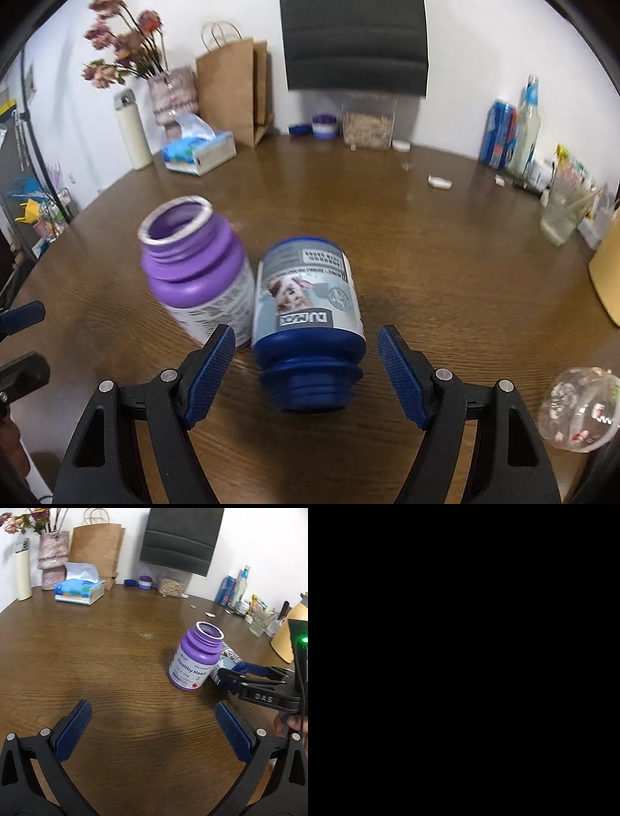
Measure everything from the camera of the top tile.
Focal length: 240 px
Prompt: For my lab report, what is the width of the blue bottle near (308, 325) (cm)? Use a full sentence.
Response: For the blue bottle near (308, 325), the width is 5.8 cm.

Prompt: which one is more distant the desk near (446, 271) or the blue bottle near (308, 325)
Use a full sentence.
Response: Of the desk near (446, 271) and the blue bottle near (308, 325), the one with the larger depth is the desk.

